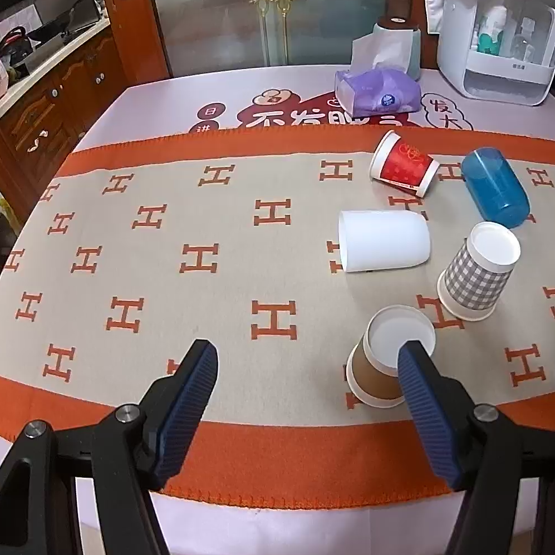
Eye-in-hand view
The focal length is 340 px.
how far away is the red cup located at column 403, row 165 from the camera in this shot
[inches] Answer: The depth is 16.3 inches.
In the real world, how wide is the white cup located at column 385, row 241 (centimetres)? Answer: Something like 6.4 centimetres.
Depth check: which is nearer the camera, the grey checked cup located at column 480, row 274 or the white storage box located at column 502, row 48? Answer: The grey checked cup, it seems.
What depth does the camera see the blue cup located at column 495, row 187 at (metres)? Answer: 0.395 metres from the camera.
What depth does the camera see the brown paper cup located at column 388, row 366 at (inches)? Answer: That's 9.2 inches.
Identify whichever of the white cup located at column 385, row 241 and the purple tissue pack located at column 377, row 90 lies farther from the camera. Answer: It's the purple tissue pack.
